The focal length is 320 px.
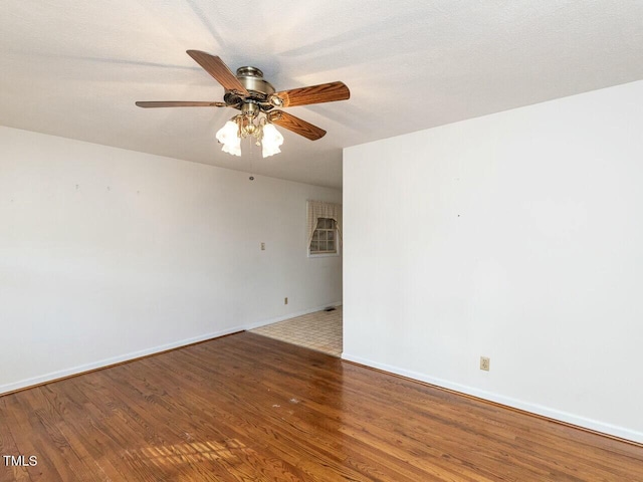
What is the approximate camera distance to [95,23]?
1.47m

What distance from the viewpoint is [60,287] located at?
310 cm

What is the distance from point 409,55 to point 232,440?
2567 millimetres

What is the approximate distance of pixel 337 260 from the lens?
6.32m

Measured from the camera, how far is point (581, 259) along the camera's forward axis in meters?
2.24

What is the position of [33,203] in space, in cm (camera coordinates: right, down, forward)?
(-266, -35, 296)

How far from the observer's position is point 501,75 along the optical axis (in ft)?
6.45

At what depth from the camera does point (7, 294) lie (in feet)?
9.24

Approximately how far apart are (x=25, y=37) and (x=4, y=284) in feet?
7.47

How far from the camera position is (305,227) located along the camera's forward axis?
562 centimetres

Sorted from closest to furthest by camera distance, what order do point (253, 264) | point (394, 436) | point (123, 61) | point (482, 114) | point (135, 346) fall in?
point (123, 61), point (394, 436), point (482, 114), point (135, 346), point (253, 264)

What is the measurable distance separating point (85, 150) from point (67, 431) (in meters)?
2.55

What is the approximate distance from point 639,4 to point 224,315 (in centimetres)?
458

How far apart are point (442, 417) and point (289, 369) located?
4.94 ft

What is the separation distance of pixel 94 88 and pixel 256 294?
10.9 feet

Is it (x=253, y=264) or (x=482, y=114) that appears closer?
(x=482, y=114)

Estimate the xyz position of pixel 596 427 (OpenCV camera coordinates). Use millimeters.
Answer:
(1866, 1266, 2176)

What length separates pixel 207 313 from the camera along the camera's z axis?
14.0 ft

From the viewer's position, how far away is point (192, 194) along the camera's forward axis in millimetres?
4105

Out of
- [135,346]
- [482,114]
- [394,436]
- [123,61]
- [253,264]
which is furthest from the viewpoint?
[253,264]

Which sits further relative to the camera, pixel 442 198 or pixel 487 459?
pixel 442 198

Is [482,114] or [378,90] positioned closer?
[378,90]

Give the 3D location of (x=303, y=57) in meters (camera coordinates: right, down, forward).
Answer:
(-0.10, -1.00, 1.74)
